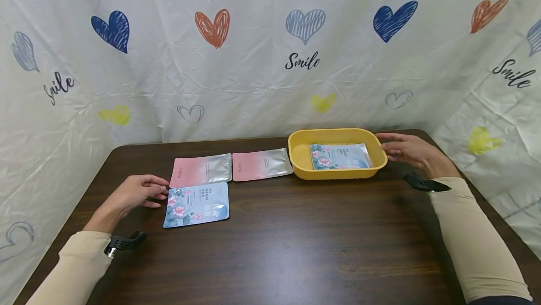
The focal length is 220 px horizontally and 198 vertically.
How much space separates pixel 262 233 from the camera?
0.48 metres

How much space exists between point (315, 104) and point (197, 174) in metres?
0.41

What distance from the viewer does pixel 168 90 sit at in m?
0.56

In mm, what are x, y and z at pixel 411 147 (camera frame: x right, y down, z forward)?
(318, -13, 485)

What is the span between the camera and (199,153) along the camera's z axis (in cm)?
65.7

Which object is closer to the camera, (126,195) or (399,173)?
(126,195)

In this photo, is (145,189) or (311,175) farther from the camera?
(311,175)

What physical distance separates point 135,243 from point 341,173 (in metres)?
0.48

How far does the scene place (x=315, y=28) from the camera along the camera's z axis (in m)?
0.46

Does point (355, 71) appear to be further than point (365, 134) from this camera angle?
No

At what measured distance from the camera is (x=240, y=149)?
0.71 metres

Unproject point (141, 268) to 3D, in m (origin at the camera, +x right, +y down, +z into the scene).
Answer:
(-0.259, 0.260, 0.440)

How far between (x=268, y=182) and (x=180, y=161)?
269 mm

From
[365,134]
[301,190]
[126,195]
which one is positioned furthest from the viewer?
[365,134]

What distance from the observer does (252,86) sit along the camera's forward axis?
56.7 cm

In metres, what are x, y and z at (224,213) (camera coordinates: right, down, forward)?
(-0.110, 0.159, 0.512)

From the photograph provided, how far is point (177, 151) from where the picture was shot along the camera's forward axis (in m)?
0.67

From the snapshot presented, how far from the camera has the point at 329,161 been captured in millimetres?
603

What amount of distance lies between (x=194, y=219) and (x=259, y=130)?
348 mm

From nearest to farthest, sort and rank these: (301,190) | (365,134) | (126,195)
(126,195)
(301,190)
(365,134)

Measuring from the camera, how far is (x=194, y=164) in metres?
0.62

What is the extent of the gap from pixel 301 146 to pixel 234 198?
0.26m

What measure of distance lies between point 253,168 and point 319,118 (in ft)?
0.92
